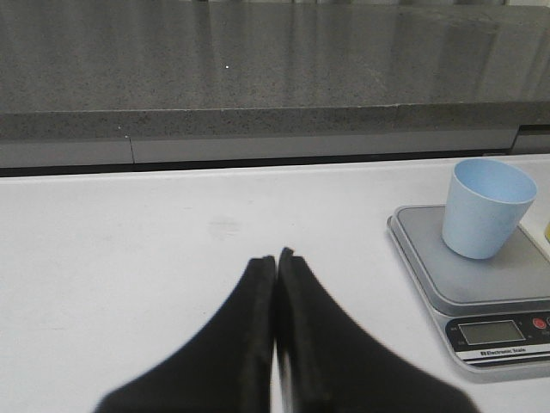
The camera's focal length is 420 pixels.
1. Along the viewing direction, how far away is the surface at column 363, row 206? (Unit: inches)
22.0
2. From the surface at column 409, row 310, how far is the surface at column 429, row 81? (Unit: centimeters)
40.2
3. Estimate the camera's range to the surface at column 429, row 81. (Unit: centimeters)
67.6
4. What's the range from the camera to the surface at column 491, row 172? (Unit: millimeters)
433
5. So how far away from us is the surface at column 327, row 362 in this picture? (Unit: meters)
0.067
